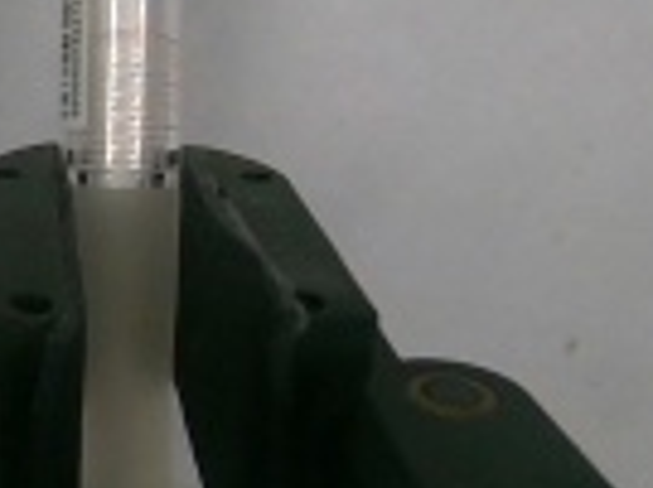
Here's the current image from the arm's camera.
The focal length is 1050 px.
At what distance from the camera does point (103, 219) appear, in m? Number only.
0.09
What's the depth to point (55, 186), in m? Number only.
0.10
What is the depth value of point (249, 301), in m? Number only.
0.09
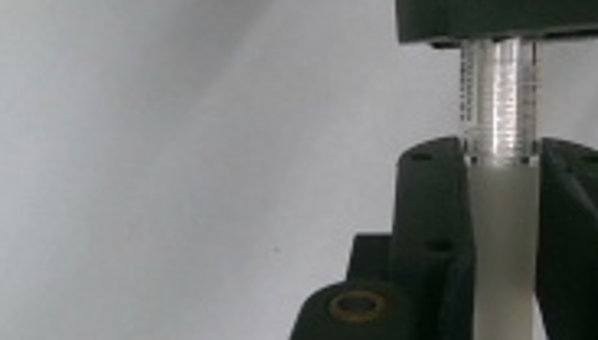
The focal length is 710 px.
At what distance from the camera does point (181, 263) appear, in m? Number only.
0.21
What's the depth to the pen at (501, 292), in m? Number only.
0.09
What is the depth value of point (184, 106), in m? Number only.
0.21
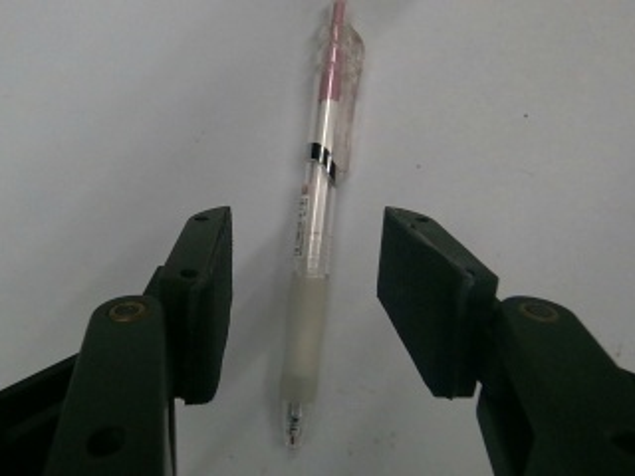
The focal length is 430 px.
At what distance from the camera does point (495, 266) appear, in m? Number only.
0.15
What's the depth to the pen at (318, 238), in m? Number only.
0.14
What is the depth value of point (262, 106), in m? Number only.
0.15
